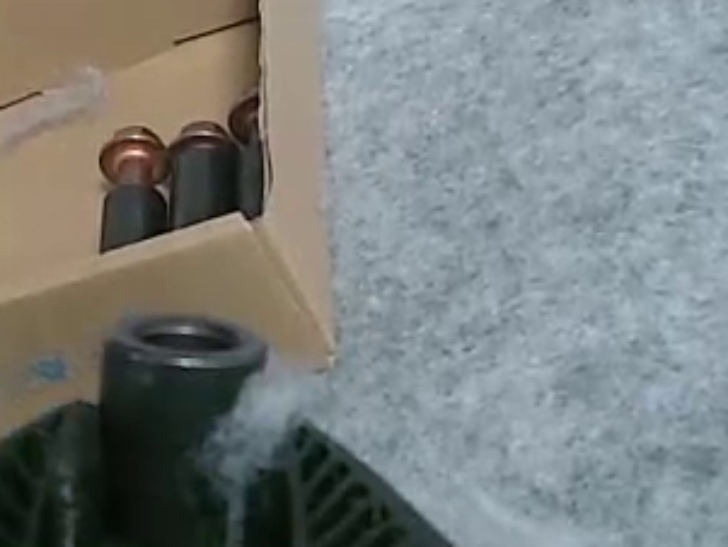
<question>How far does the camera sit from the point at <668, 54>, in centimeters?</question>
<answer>Its depth is about 26.4 cm.</answer>
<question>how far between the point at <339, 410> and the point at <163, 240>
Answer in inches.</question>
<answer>Best guess: 2.1 in.</answer>
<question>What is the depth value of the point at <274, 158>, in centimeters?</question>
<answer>I'd say 22.6 cm.</answer>
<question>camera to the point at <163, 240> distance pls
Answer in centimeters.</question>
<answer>21.1 cm or so.</answer>
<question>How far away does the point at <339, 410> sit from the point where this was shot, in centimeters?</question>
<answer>23.1 cm.</answer>
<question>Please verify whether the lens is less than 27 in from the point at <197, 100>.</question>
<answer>Yep.</answer>
